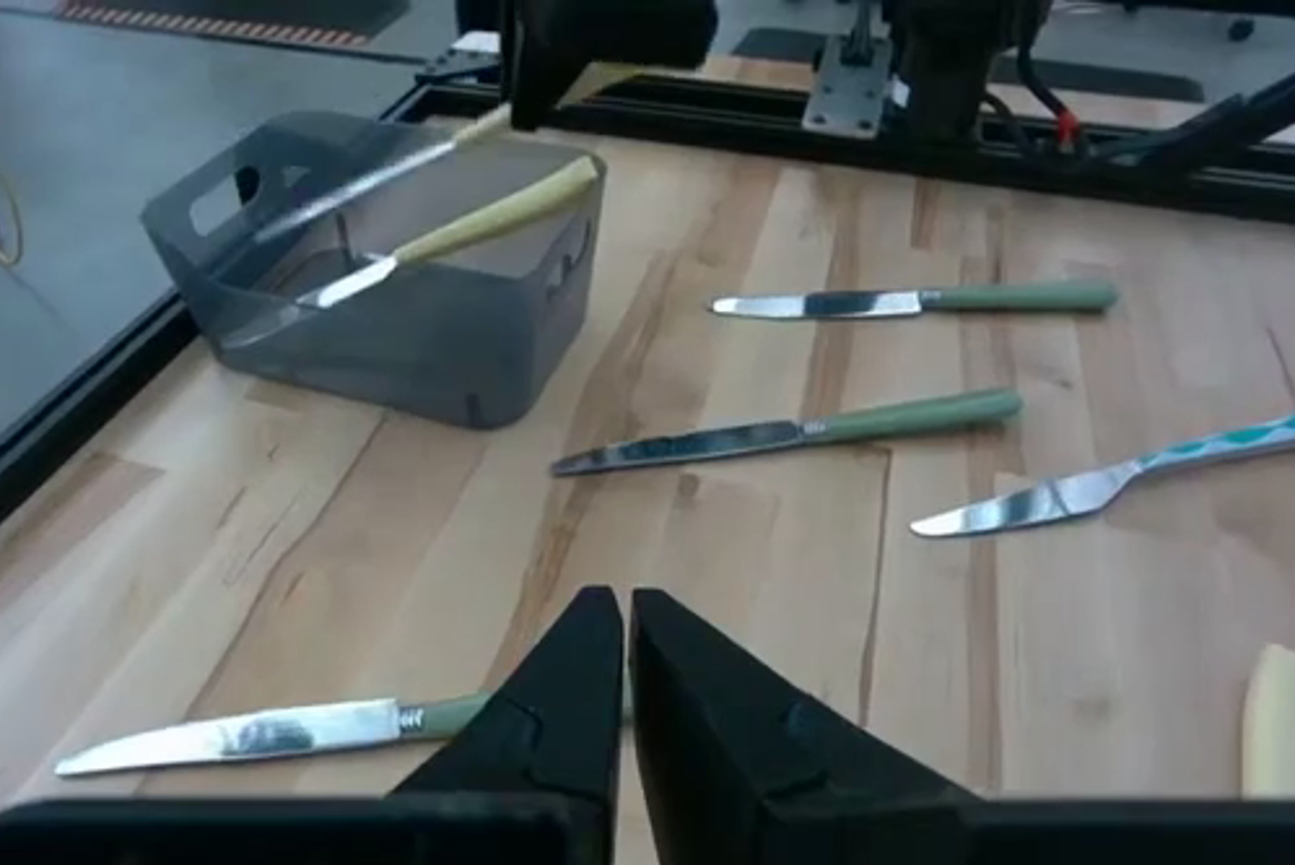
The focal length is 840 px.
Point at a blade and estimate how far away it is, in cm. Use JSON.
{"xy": [289, 731], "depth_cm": 28.8}
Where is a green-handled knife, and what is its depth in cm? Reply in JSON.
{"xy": [982, 406], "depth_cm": 38.5}
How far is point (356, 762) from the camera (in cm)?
28.1
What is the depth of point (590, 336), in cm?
44.5
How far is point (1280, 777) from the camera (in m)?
0.26
